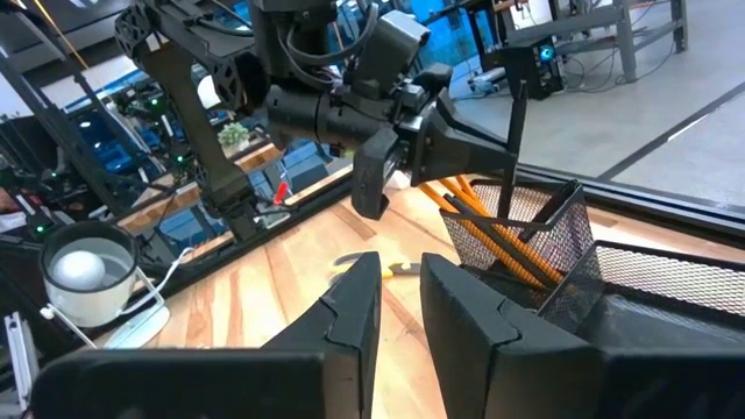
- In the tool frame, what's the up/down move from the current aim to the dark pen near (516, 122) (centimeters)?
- up: 1.5 centimetres
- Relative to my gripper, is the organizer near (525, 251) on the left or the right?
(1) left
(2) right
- (2) right
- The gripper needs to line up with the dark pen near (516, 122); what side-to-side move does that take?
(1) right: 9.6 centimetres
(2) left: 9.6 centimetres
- (1) right: 9.6 centimetres
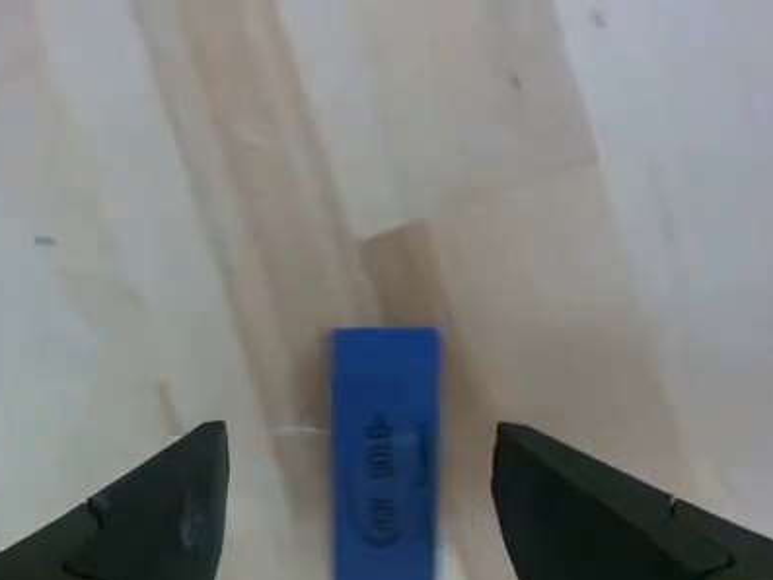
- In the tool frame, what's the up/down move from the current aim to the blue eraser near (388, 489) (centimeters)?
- down: 0.4 centimetres
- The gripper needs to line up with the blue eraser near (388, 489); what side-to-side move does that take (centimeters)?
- right: 0.2 centimetres
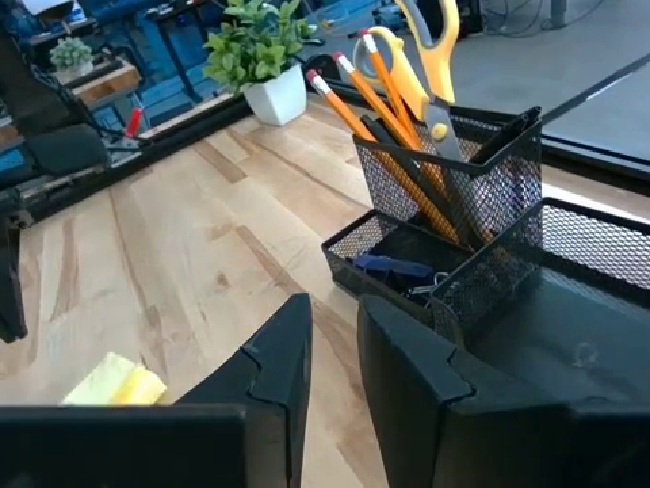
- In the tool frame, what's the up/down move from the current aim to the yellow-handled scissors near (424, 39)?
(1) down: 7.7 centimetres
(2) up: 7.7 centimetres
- (2) up: 7.7 centimetres
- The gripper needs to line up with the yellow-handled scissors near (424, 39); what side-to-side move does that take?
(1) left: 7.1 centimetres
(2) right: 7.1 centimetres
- (2) right: 7.1 centimetres
